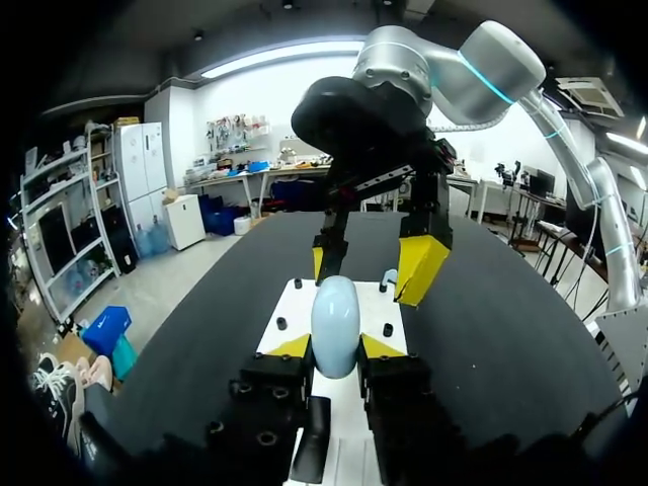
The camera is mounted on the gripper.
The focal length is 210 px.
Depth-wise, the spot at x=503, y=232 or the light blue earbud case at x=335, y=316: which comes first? The light blue earbud case at x=335, y=316
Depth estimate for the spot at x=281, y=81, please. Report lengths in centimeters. 227.9 centimeters
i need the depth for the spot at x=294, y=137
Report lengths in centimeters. 265.5 centimeters
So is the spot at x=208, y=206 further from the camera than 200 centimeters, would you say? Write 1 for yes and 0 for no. 1
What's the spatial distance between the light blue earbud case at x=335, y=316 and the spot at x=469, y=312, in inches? 9.9 inches
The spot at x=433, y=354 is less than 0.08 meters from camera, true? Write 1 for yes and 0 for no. 0
